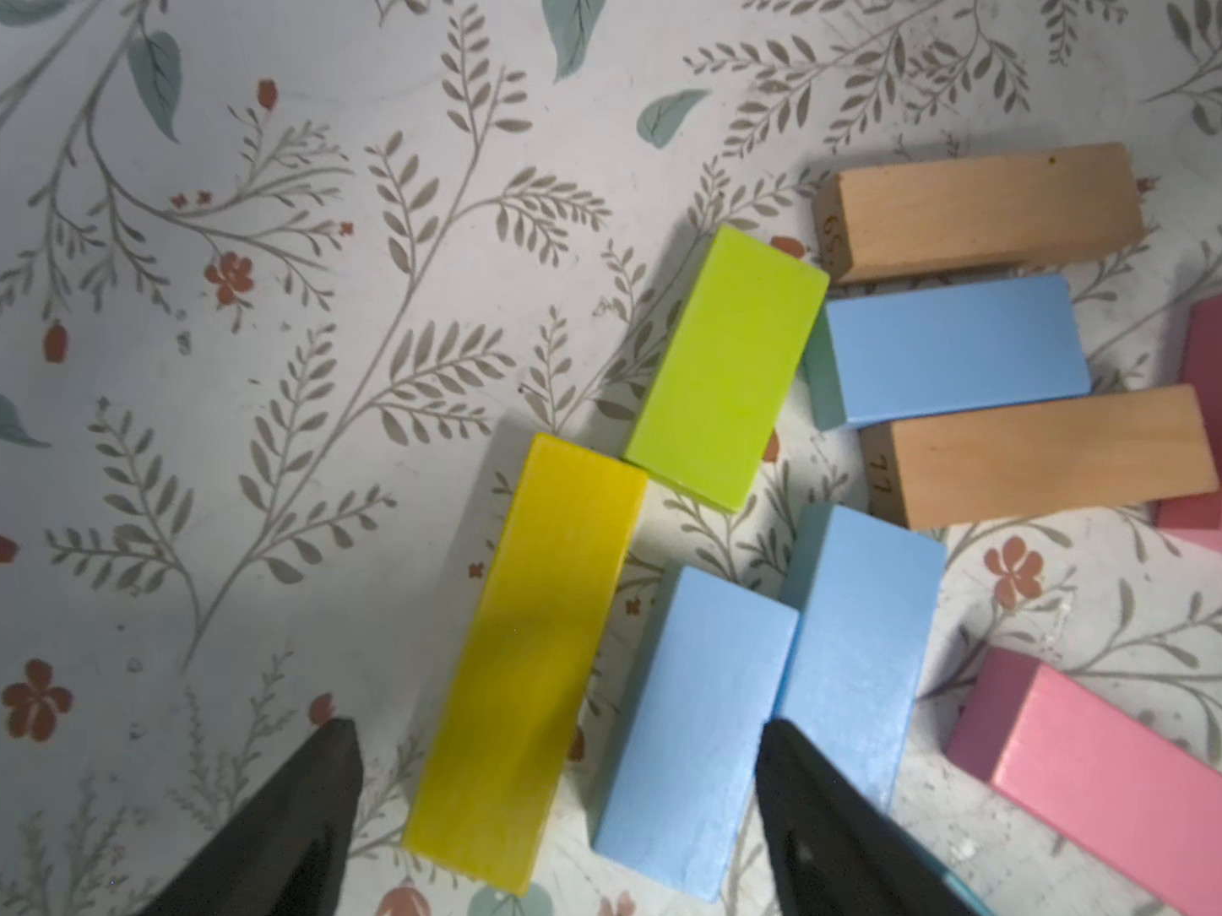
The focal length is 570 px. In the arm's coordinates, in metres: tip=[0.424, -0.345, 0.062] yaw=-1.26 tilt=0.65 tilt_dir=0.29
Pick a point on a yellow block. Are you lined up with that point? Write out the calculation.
Yellow block: at (496, 761)
Where the gripper would land, going straight down: (552, 692)
Gap right in the picture ≈ -0.013 m
Gap up in the picture ≈ -0.013 m
Picture right, in the arm's axes = (cos(yaw), sin(yaw)) = (cos(-1.26), sin(-1.26)) = (0.306, -0.952)
Picture up, in the arm's axes = (-sin(yaw), cos(yaw)) = (0.952, 0.306)
Move = gap right * picture right + gap up * picture up = -0.013 * (0.306, -0.952) + (-0.013) * (0.952, 0.306) = (-0.016, 0.008) m
New position = tip + move = (0.424, -0.345) + (-0.016, 0.008) = (0.408, -0.337) m
Length of the move = sqrt((-0.016)^2 + 0.008^2) = 0.018 m
Lined up (within 0.02 m)? 0.018 < 0.02, so yes
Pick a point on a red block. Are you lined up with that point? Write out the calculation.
Red block: at (1058, 750)
Where the gripper would land, going straight down: (552, 692)
Gap right in the picture ≈ 0.113 m
Gap up in the picture ≈ -0.012 m
Picture right, in the arm's axes = (cos(yaw), sin(yaw)) = (cos(-1.26), sin(-1.26)) = (0.306, -0.952)
Picture up, in the arm's axes = (-sin(yaw), cos(yaw)) = (0.952, 0.306)
Move = gap right * picture right + gap up * picture up = 0.113 * (0.306, -0.952) + (-0.012) * (0.952, 0.306) = (0.023, -0.111) m
New position = tip + move = (0.424, -0.345) + (0.023, -0.111) = (0.447, -0.456) m
Length of the move = sqrt(0.023^2 + (-0.111)^2) = 0.113 m
Lined up (within 0.02 m)? 0.113 >= 0.02, so no
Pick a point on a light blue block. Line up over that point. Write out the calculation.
Light blue block: at (867, 571)
Where the gripper would land, going straight down: (552, 692)
Gap right in the picture ≈ 0.073 m
Gap up in the picture ≈ 0.025 m
Picture right, in the arm's axes = (cos(yaw), sin(yaw)) = (cos(-1.26), sin(-1.26)) = (0.306, -0.952)
Picture up, in the arm's axes = (-sin(yaw), cos(yaw)) = (0.952, 0.306)
Move = gap right * picture right + gap up * picture up = 0.073 * (0.306, -0.952) + 0.025 * (0.952, 0.306) = (0.046, -0.062) m
New position = tip + move = (0.424, -0.345) + (0.046, -0.062) = (0.470, -0.407) m
Length of the move = sqrt(0.046^2 + (-0.062)^2) = 0.077 m
Lined up already (within 0.02 m)? 0.077 >= 0.02, so no
